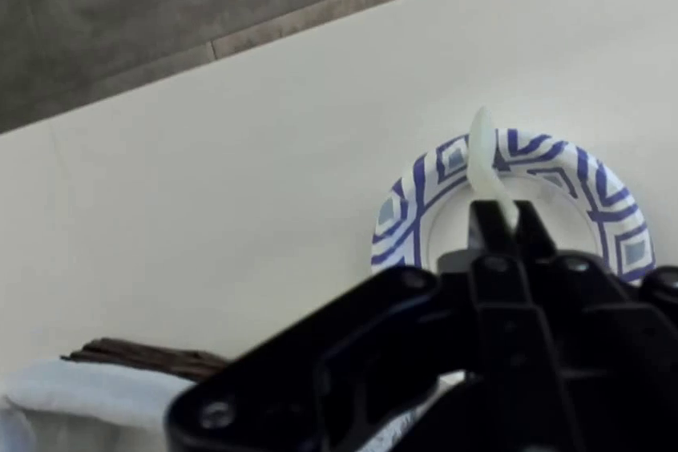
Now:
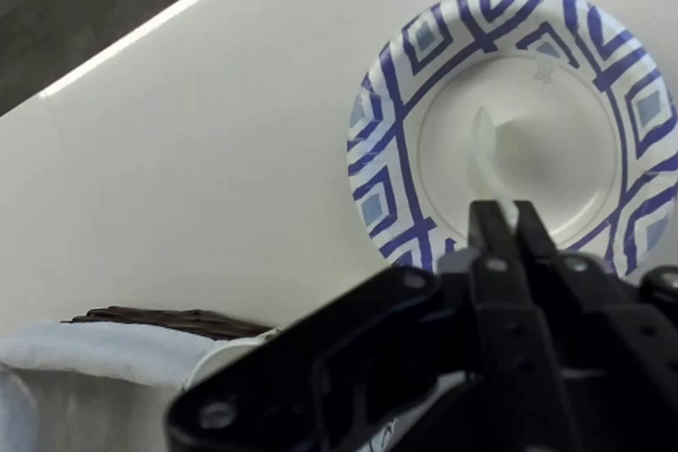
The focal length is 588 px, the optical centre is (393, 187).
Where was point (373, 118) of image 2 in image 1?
[399, 218]
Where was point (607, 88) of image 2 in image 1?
[599, 222]
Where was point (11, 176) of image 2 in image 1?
[0, 199]
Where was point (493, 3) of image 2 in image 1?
[520, 145]
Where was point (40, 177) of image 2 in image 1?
[34, 205]
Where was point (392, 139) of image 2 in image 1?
[410, 234]
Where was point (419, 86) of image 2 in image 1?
[439, 192]
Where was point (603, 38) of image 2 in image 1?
[606, 191]
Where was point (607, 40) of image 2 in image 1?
[609, 194]
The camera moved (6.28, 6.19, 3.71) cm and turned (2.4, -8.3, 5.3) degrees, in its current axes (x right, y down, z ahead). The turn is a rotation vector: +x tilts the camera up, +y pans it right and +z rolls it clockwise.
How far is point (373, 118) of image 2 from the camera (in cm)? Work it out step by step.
Match in image 1: (399, 218)
Lens distortion: small
Corrected for the turn = (399, 218) rotated by (-2.4, 8.3, -5.3) degrees = (489, 239)
Disparity in y = 239 − 118 = 121 px
Pixels from centre = 239 − 187 = 52 px
Depth = (focal length × move down − pixels from centre × move ahead) / disparity = (588 × 6.19 − 52 × 3.71) / 121 = (3639.72 − 192.92) / 121 = 3446.8 / 121 = 28.5 cm
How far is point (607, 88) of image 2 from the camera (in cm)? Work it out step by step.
Match in image 1: (599, 222)
Lens distortion: small
Corrected for the turn = (599, 222) rotated by (-2.4, 8.3, -5.3) degrees = (705, 225)
Disparity in y = 225 − 88 = 137 px
Pixels from centre = 225 − 187 = 38 px
Depth = (focal length × move down − pixels from centre × move ahead) / disparity = (588 × 6.19 − 38 × 3.71) / 137 = (3639.72 − 140.98) / 137 = 3498.74 / 137 = 25.5 cm
